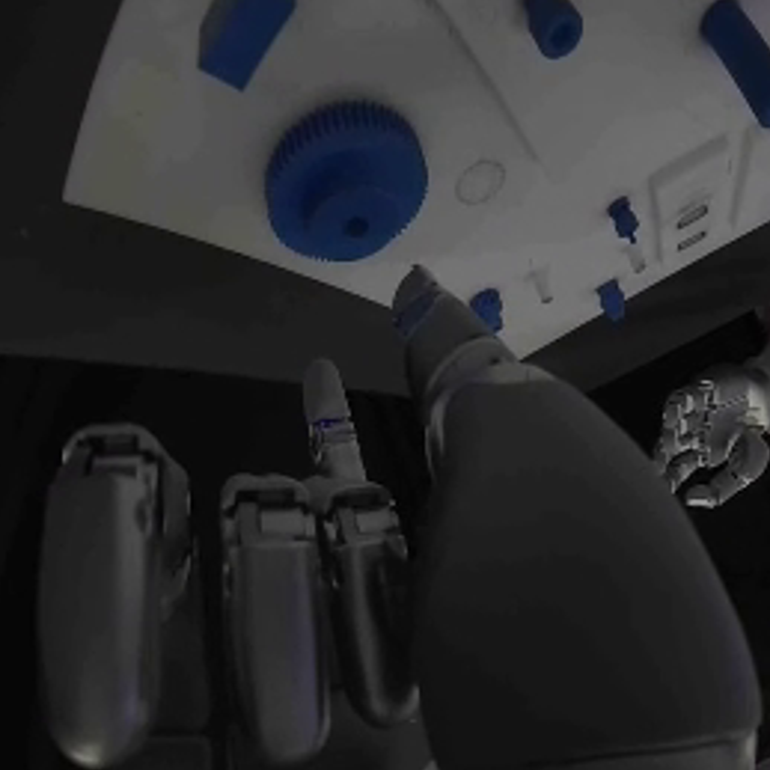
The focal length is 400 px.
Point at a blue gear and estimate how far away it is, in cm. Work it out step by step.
Pixel: (349, 176)
Edges: (346, 102), (346, 260)
Span in the image = 260 − 102 = 158 px
Real span ≈ 4.9 cm
Distance = focal length × real span / span in the image = 400 × 4.9 / 158 = 12.4 cm
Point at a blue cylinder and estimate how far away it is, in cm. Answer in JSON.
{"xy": [557, 22], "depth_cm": 7.8}
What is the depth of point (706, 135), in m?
0.166
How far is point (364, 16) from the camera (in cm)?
9.0
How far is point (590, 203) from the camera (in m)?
0.205
